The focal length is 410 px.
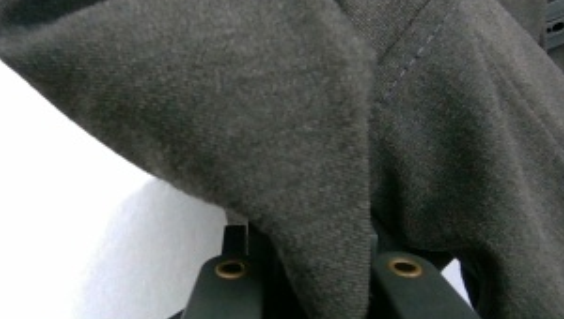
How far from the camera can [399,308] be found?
0.06 meters

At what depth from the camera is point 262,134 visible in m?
0.07

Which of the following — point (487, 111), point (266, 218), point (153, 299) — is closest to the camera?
point (266, 218)

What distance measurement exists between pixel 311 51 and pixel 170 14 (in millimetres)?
25

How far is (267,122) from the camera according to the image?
0.225 feet

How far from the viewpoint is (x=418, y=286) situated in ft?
0.23

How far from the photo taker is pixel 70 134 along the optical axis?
0.23m

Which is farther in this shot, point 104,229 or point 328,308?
point 104,229

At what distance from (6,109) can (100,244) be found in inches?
3.75

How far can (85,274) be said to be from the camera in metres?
0.20

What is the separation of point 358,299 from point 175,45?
0.05 m

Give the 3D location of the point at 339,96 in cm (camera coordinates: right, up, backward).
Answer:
(1.0, 1.1, -7.0)

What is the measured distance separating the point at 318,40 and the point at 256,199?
3.0cm

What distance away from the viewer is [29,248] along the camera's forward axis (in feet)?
0.64

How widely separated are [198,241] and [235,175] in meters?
0.18

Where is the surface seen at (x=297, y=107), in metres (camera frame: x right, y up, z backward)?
(0.003, 0.009, -0.069)

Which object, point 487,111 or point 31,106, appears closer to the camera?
point 487,111

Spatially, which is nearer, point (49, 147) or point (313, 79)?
point (313, 79)

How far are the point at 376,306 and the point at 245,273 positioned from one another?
0.079 feet

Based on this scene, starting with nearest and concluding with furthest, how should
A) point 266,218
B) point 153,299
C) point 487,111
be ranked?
point 266,218
point 487,111
point 153,299

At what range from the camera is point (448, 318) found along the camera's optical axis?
0.202 ft

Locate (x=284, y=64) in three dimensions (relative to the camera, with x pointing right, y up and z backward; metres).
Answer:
(0.000, 0.016, -0.070)

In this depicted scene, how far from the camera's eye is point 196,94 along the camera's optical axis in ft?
0.22
